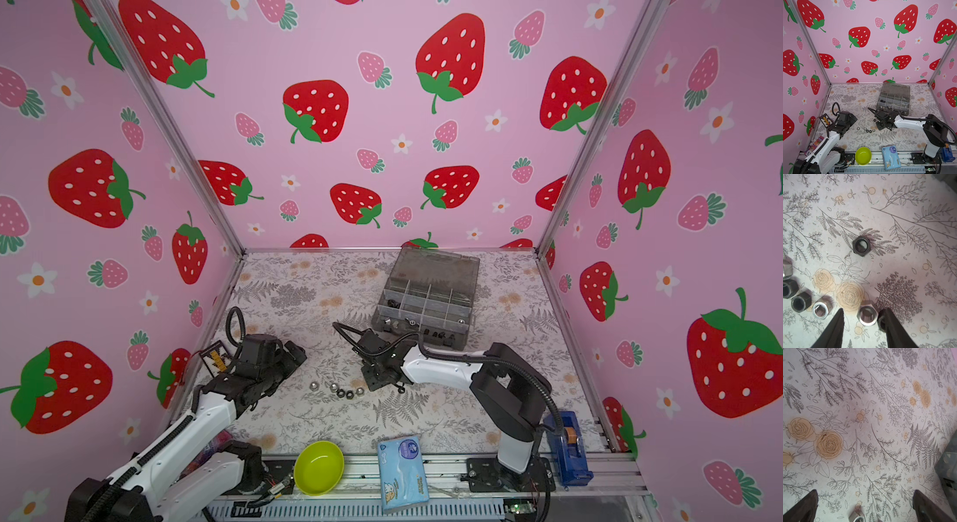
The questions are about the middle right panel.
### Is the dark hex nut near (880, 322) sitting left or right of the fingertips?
right

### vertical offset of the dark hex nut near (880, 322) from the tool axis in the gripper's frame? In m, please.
0.026 down

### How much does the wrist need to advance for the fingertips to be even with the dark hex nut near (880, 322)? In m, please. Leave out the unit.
0.009

